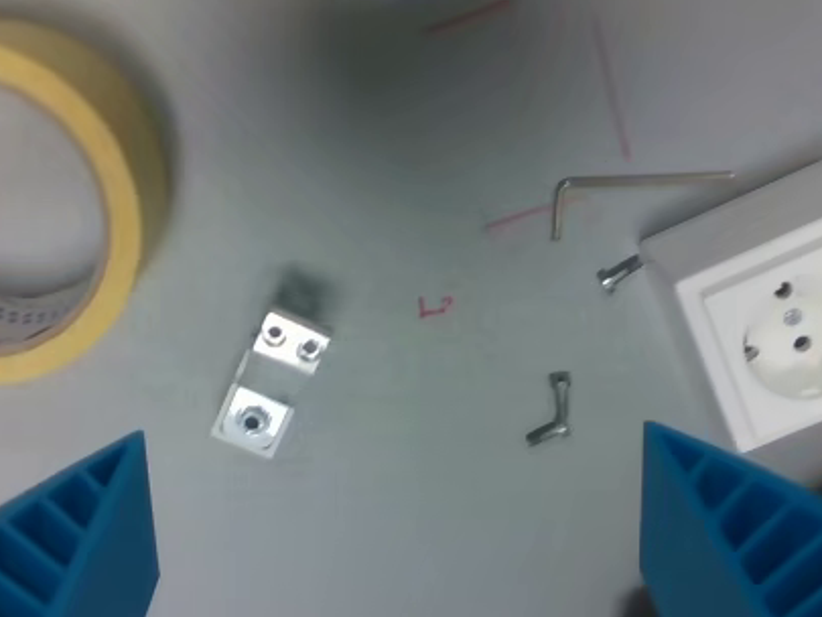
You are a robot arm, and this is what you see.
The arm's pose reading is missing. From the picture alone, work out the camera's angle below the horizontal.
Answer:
71 degrees
